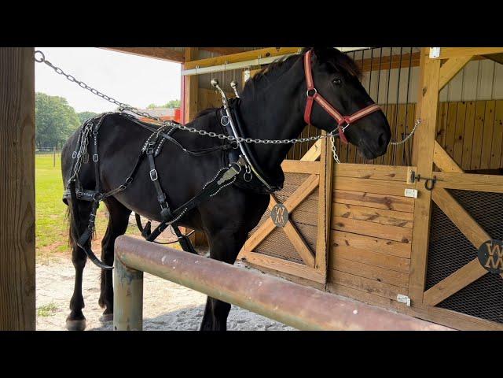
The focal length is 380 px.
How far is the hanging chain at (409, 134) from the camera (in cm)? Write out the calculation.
Edge pixels: (391, 145), (421, 119)
Actual size ≈ 35.0 cm
Apparent size = sqrt((421 - 391)^2 + (145 - 119)^2) = 40 px
Distance = focal length * actual size / apparent size = 380 * 35.0 / 40 = 332.5 cm
